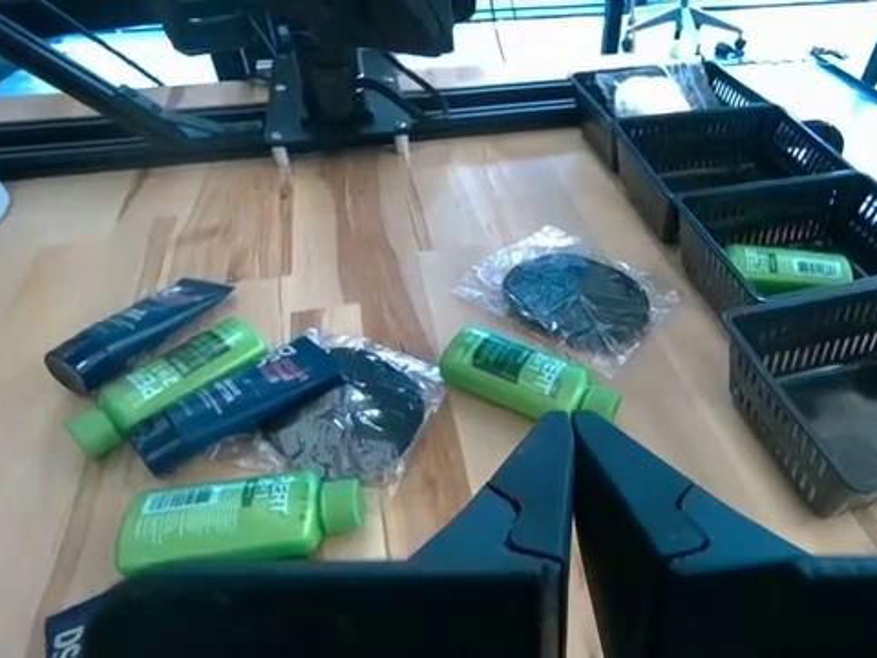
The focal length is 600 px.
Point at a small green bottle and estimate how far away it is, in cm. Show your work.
Location: (260, 518)
Edge pixels: (120, 532), (362, 507)
Apparent span = sqrt((362 - 120)^2 + (532 - 507)^2) = 243 px
Real span ≈ 9.8 cm
Depth = focal length * real span / apparent span = 600 * 9.8 / 243 = 24.2 cm
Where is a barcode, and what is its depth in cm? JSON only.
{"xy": [183, 499], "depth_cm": 25.5}
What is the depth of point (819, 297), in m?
0.326
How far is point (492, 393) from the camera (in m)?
0.321
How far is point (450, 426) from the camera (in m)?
0.319
